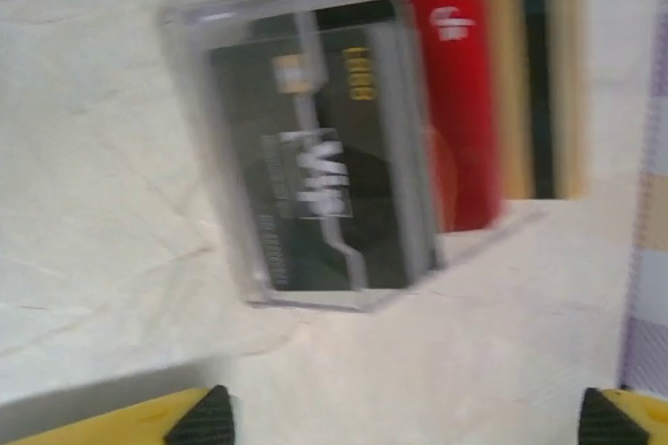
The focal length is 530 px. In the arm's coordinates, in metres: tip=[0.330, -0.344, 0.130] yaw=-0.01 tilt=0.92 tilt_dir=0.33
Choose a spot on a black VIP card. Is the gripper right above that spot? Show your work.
Black VIP card: at (316, 184)
Going straight down, the gripper lands at: (126, 292)
Error right in the image ≈ 0.047 m
Error up in the image ≈ 0.031 m
Image right, in the arm's axes = (cos(yaw), sin(yaw)) = (cos(-0.01), sin(-0.01)) = (1.000, -0.010)
Image up, in the arm's axes = (-sin(yaw), cos(yaw)) = (0.010, 1.000)
Move = error right · image right + error up · image up = 0.047 · (1.000, -0.010) + 0.031 · (0.010, 1.000) = (0.047, 0.031) m
Target = tip + move = (0.330, -0.344) + (0.047, 0.031) = (0.377, -0.313) m
Distance to move = √(0.047² + 0.031²) = 0.056 m
Lined up (within 0.02 m)? 0.056 ≥ 0.02, so no
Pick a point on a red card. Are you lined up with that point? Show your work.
Red card: at (459, 109)
Going straight down, the gripper lands at: (126, 292)
Error right in the image ≈ 0.091 m
Error up in the image ≈ 0.055 m
Image right, in the arm's axes = (cos(yaw), sin(yaw)) = (cos(-0.01), sin(-0.01)) = (1.000, -0.010)
Image up, in the arm's axes = (-sin(yaw), cos(yaw)) = (0.010, 1.000)
Move = error right · image right + error up · image up = 0.091 · (1.000, -0.010) + 0.055 · (0.010, 1.000) = (0.092, 0.054) m
Target = tip + move = (0.330, -0.344) + (0.092, 0.054) = (0.422, -0.290) m
Distance to move = √(0.092² + 0.054²) = 0.107 m
Lined up (within 0.02 m)? 0.107 ≥ 0.02, so no
